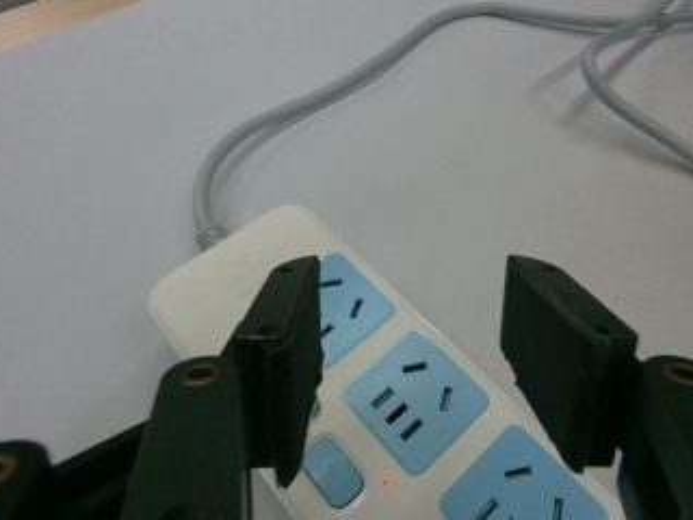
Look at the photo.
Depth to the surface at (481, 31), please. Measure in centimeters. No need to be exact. About 31 cm.
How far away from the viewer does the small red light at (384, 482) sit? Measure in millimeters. About 133 mm.
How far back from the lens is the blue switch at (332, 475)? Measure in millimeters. About 135 mm.
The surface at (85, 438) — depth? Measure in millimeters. About 172 mm.
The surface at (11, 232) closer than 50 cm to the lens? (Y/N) Y.
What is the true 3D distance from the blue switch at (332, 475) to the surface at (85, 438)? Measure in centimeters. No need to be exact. About 10 cm.
